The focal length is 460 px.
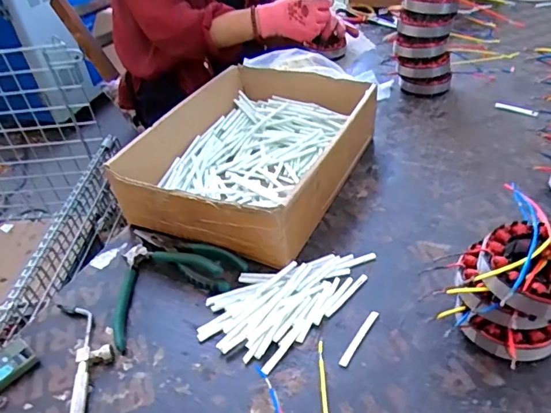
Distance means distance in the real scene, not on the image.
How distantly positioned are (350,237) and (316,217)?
4.7 cm

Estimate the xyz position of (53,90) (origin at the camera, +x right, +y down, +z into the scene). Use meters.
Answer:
(-0.566, -0.294, 1.175)

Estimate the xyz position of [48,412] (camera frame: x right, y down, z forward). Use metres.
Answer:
(-0.202, 0.183, 0.410)

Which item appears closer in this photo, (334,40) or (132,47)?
(334,40)

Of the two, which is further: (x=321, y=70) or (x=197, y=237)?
(x=321, y=70)

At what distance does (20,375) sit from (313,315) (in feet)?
0.93

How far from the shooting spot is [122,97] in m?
1.13

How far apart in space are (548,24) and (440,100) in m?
0.41

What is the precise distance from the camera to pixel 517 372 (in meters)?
0.39

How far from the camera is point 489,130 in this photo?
0.69m

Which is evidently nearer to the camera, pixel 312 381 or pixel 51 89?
pixel 312 381

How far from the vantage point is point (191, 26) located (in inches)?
36.20

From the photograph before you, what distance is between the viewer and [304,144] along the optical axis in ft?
2.19

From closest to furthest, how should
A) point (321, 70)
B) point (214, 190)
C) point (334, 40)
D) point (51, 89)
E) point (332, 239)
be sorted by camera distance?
1. point (332, 239)
2. point (214, 190)
3. point (321, 70)
4. point (334, 40)
5. point (51, 89)

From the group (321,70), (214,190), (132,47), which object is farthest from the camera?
(132,47)

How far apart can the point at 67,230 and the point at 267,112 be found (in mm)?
523

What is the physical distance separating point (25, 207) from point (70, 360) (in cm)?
124.9

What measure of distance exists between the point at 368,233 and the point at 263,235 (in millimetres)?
136

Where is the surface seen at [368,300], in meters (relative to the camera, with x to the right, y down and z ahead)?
(0.094, 0.095, 0.465)

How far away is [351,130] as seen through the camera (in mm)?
578

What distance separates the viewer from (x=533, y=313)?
1.154 ft

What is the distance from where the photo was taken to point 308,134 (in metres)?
0.68

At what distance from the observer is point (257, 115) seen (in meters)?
0.72
